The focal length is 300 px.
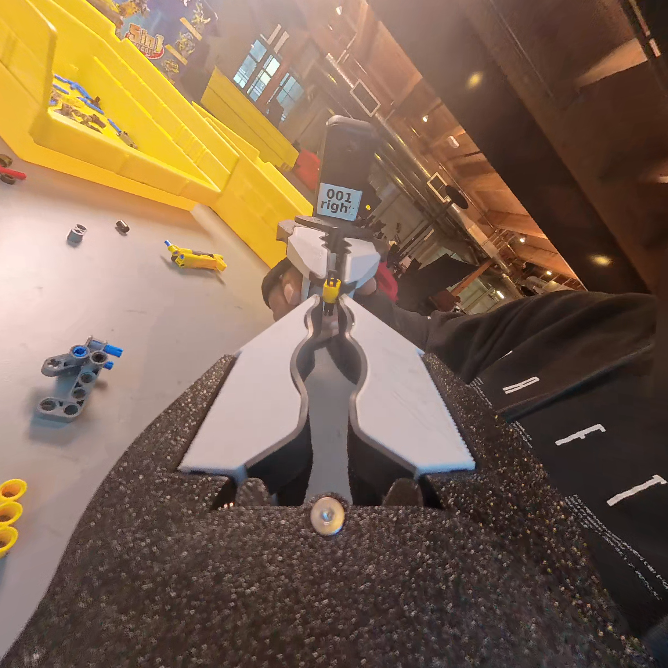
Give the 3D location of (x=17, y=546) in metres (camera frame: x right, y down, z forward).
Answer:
(-0.110, 0.074, 0.105)

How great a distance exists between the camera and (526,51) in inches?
111.75

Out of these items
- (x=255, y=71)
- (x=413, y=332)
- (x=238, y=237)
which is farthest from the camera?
(x=255, y=71)

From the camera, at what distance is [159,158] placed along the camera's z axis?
16.42 inches

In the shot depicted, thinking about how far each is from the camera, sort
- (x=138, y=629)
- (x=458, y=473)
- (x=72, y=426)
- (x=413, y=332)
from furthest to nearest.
(x=413, y=332) → (x=72, y=426) → (x=458, y=473) → (x=138, y=629)

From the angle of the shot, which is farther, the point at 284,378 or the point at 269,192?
the point at 269,192

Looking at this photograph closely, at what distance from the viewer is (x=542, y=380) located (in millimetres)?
292

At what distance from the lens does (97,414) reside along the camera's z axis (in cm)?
15.3

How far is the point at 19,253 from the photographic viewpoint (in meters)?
0.18

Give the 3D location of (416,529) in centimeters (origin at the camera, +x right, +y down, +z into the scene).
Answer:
(1.4, 3.3, 5.1)

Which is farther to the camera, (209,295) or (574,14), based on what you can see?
(574,14)

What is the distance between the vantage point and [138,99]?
1.361 ft

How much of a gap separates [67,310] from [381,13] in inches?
177.63

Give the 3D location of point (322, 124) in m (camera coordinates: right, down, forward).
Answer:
(-0.187, -3.395, 4.748)

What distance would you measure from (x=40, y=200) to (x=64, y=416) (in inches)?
7.78

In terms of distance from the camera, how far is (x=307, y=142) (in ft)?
15.54

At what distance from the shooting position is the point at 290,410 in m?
0.08

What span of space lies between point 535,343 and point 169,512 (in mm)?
373

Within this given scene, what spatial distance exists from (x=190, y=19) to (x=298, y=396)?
0.72m

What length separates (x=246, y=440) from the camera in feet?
0.23

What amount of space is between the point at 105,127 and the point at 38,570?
1.645 feet

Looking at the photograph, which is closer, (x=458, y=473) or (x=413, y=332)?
(x=458, y=473)
